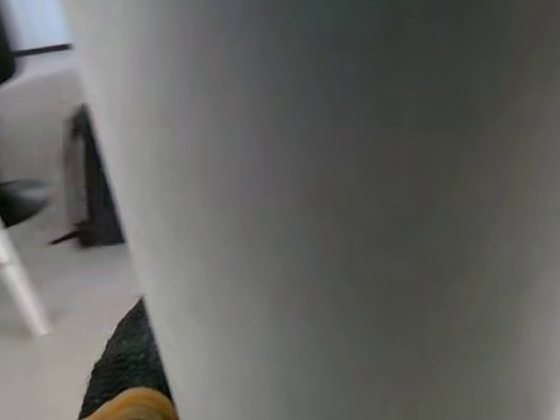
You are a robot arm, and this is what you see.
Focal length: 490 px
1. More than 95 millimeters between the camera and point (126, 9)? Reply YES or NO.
NO
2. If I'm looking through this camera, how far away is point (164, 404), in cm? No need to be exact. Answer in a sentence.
From where the picture was taken, point (164, 404) is about 7 centimeters away.
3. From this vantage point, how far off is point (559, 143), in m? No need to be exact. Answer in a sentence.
Point (559, 143) has a depth from the camera of 0.05 meters.
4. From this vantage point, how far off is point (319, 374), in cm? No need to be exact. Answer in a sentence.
Point (319, 374) sits 6 centimeters from the camera.
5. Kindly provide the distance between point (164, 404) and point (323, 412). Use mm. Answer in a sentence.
The distance of point (164, 404) from point (323, 412) is about 24 millimeters.
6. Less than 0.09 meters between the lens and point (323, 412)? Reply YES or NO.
YES
